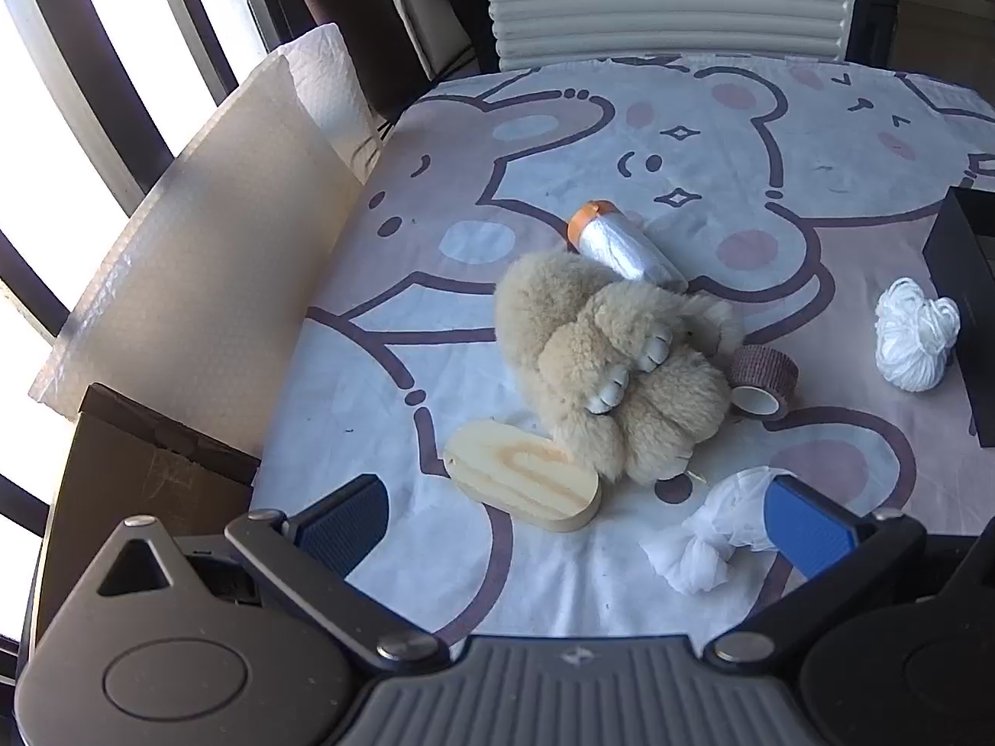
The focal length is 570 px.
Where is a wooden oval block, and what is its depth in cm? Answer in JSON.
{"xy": [523, 477], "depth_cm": 30.6}
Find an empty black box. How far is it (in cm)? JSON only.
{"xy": [951, 277], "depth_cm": 34.2}
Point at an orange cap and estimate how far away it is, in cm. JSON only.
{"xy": [586, 216], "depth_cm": 39.3}
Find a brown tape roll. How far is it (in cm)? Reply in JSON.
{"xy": [765, 379], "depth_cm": 30.0}
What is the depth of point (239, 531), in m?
0.081
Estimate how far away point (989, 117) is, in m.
0.510
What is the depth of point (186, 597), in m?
0.062
